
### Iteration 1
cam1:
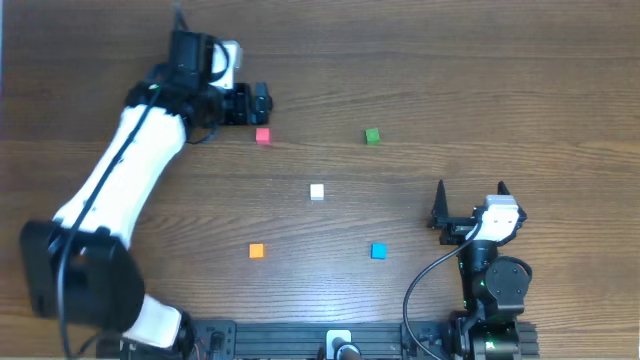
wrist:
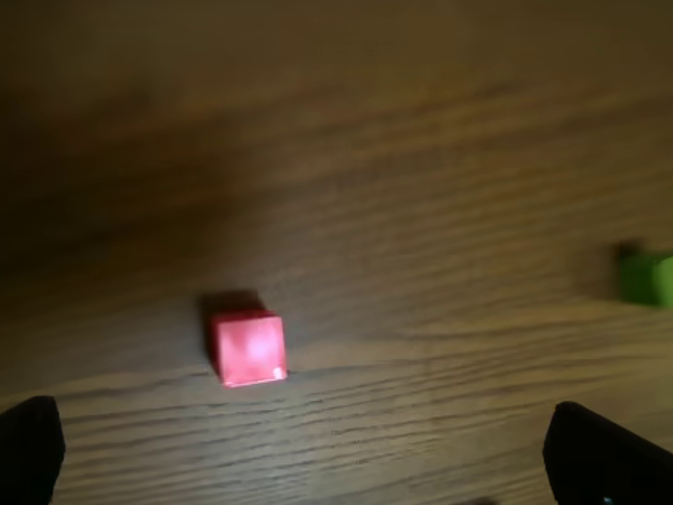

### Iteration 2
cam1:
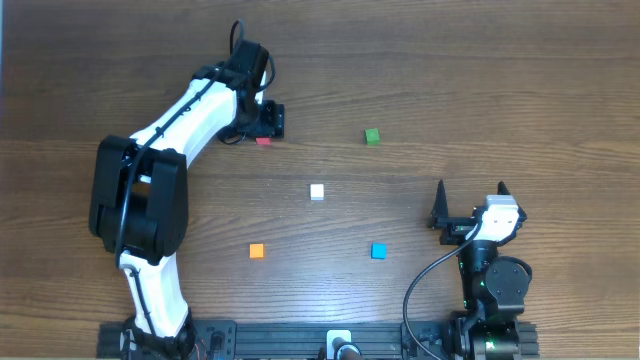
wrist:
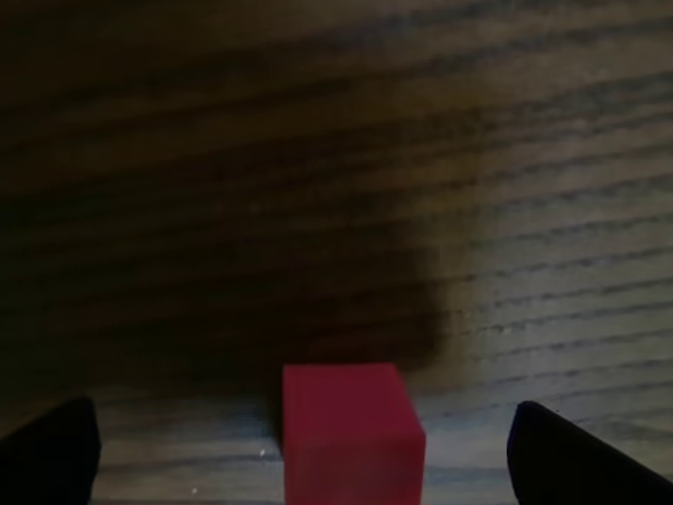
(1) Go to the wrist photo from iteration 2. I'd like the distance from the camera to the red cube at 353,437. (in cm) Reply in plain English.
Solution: The camera is 8.9 centimetres from the red cube at 353,437.
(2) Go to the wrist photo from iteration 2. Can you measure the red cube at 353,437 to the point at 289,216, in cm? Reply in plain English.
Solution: They're about 4.6 centimetres apart.
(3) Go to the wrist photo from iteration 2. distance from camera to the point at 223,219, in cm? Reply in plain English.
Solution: 10.5 centimetres or so.
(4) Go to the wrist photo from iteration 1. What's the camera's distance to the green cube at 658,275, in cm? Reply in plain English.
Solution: 27.9 centimetres.
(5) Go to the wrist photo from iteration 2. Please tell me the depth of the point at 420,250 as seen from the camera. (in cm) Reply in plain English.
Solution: Roughly 11.3 centimetres.
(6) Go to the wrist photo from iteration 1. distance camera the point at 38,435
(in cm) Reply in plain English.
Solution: I'd estimate 8.8 centimetres.
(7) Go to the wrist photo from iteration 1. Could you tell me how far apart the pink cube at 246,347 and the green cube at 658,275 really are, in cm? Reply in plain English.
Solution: That's roughly 22.3 centimetres.
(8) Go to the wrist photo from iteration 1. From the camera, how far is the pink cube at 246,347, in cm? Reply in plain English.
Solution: Estimated at 19.9 centimetres.
